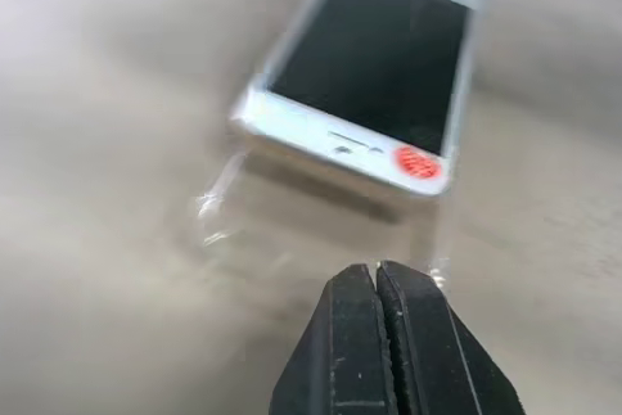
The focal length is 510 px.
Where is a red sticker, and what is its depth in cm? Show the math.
Pixel: (414, 162)
Edges: (396, 154), (437, 174)
Span in pixels = √((437 - 396)² + (174 - 154)²) = 46 px
Actual span ≈ 1.2 cm
Depth = focal length × actual span / span in pixels = 510 × 1.2 / 46 = 13.3 cm
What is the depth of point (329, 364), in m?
0.067
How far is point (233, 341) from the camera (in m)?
0.105
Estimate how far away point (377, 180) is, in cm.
12.3
